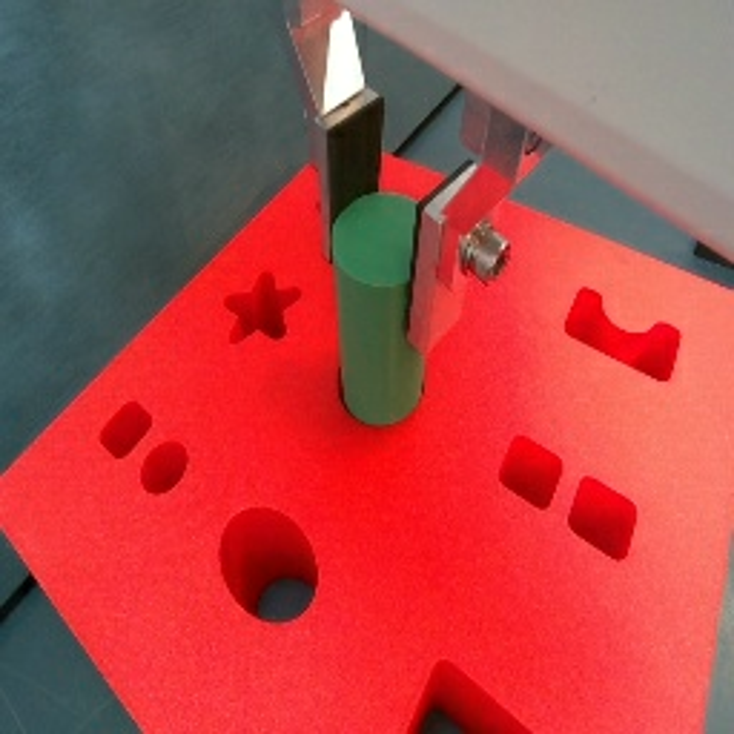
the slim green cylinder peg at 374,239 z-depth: 13.8 centimeters
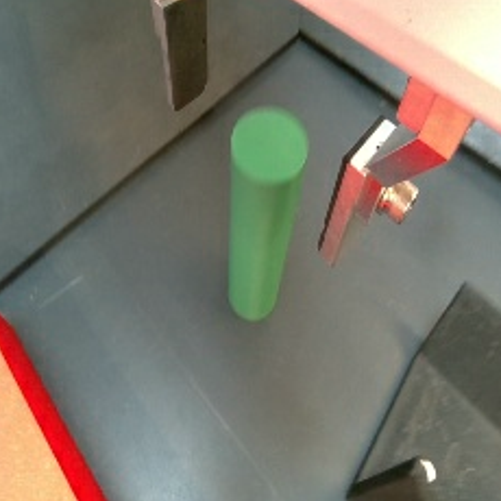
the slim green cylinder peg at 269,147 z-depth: 14.2 centimeters
